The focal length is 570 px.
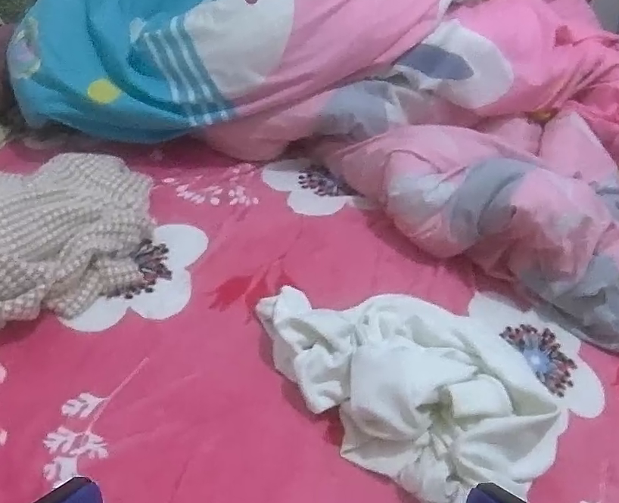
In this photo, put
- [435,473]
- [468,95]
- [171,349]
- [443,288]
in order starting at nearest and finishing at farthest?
[435,473] < [171,349] < [443,288] < [468,95]

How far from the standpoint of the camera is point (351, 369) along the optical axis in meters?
0.587

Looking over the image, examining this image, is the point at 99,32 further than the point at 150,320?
Yes

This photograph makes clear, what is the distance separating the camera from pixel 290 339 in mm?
627

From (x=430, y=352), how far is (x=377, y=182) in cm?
35.2

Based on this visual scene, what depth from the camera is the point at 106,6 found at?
0.840 metres

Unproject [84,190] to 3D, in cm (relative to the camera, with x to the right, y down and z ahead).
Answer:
(-32.3, -9.8, 77.5)

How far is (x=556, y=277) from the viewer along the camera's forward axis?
0.760 meters

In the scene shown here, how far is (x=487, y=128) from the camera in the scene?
3.368 feet

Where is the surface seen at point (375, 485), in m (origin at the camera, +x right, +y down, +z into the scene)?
(0.073, 0.246, 0.561)

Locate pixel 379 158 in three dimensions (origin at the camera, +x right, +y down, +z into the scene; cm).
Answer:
(10.8, -14.6, 86.9)

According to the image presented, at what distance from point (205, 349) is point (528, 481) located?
0.405m

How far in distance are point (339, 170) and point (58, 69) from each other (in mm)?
493

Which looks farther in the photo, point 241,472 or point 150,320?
point 150,320

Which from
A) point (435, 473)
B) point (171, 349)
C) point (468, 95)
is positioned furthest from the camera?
point (468, 95)

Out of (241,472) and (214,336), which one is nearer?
(241,472)

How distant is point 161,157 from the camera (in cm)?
95.3

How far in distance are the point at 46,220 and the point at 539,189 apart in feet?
2.110

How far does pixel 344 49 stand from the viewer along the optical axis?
2.789ft

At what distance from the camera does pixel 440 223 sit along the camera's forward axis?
31.53 inches

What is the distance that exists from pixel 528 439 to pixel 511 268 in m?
0.332

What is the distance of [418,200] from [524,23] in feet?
1.601

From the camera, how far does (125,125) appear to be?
0.875 metres
